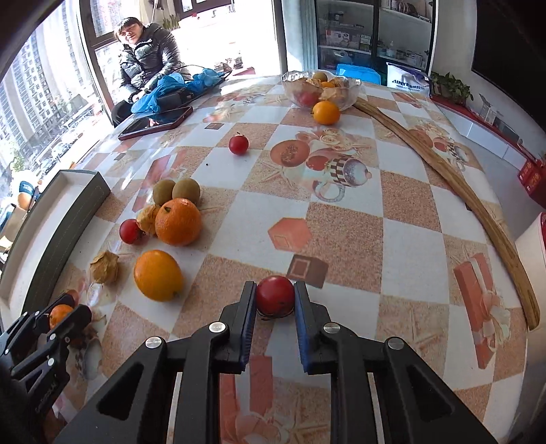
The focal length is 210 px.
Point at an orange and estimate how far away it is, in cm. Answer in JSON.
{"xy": [179, 218], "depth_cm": 13.8}
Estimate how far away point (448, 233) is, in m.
0.14
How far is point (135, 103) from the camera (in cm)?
36.1
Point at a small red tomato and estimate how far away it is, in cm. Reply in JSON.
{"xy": [129, 232], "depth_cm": 14.9}
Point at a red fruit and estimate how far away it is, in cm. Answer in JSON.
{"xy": [275, 290], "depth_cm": 10.9}
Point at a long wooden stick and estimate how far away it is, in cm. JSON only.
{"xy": [412, 137], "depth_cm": 21.4}
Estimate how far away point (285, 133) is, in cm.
23.9
